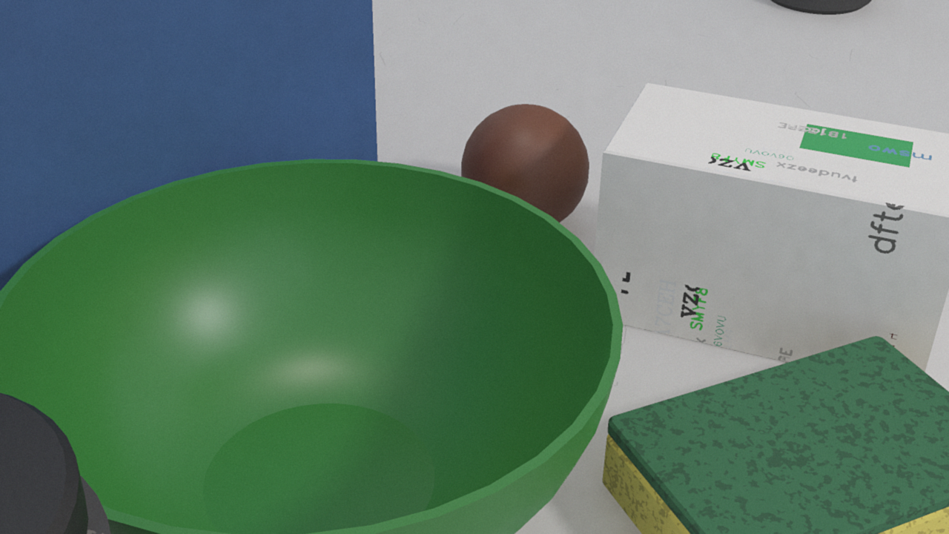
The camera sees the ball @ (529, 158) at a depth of 49.7 centimetres.
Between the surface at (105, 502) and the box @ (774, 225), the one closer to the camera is the surface at (105, 502).
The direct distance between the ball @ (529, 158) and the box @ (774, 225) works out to 11.3 centimetres.
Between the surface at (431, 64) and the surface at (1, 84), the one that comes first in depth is the surface at (1, 84).
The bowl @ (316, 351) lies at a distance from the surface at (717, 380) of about 15.1 centimetres.
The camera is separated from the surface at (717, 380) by 44.8 centimetres.
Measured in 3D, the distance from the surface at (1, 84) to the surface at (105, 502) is 13.2 centimetres.
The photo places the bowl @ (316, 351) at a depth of 43.9 centimetres.
